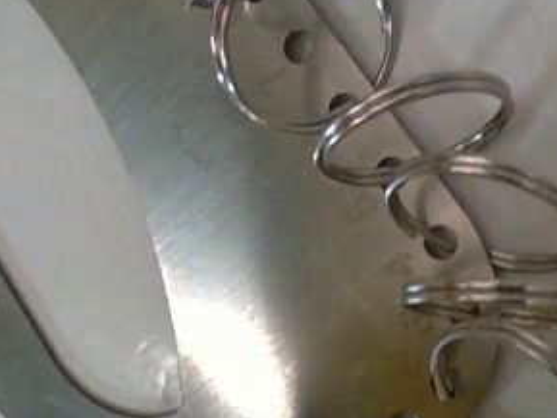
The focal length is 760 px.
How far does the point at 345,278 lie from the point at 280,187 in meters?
0.01

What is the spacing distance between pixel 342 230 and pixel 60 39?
52 millimetres

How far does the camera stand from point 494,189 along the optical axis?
0.09m

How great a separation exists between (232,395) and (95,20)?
5.7cm

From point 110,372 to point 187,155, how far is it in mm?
35

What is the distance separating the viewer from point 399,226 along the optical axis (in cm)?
9.6

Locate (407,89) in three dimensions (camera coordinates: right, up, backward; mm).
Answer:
(16, 15, -95)

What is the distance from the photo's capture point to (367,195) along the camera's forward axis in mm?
98

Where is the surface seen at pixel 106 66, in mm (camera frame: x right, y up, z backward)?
(-24, 20, -113)

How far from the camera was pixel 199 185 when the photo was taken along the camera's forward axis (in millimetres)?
108

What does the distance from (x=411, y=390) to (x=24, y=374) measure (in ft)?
0.21

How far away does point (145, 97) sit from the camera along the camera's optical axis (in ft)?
0.36

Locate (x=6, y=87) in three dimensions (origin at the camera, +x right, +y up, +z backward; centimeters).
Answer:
(-4.1, 1.8, -12.1)

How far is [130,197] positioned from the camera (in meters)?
0.11

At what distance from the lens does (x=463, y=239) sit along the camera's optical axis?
0.09 meters

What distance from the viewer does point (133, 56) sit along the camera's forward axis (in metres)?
0.11

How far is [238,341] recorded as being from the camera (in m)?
0.11
